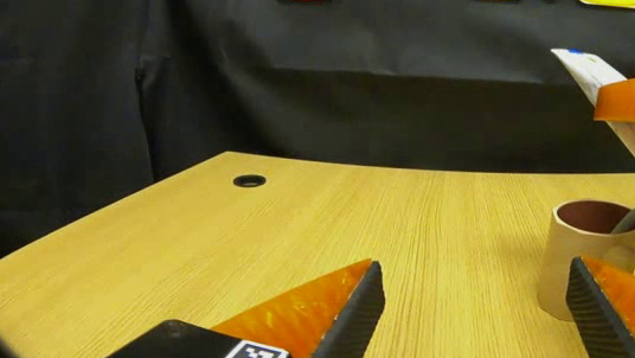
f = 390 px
Euclidean the cup at column 587, row 244–point column 354, row 68: 51.6 centimeters.
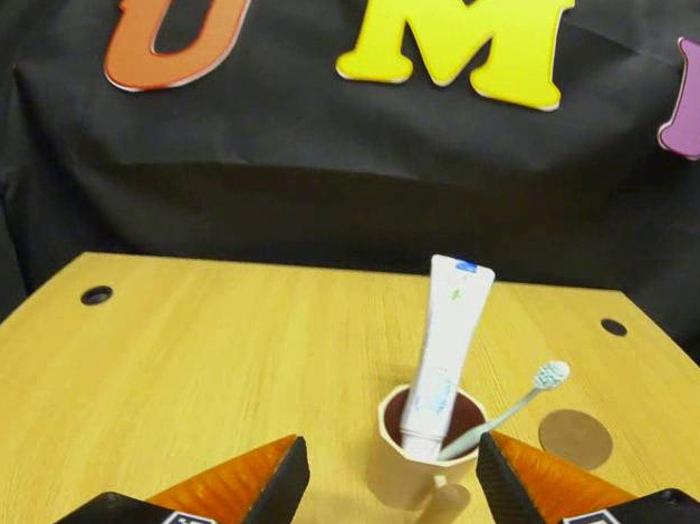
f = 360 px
Euclidean the wooden desktop at column 191, row 376–the white toothpaste tube at column 448, row 353: 27.0 centimeters.
